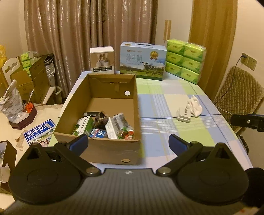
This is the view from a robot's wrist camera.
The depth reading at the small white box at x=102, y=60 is 64.4 cm.
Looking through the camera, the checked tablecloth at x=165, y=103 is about 58.7 cm away.
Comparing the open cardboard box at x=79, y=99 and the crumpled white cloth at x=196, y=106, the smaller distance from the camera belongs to the open cardboard box.
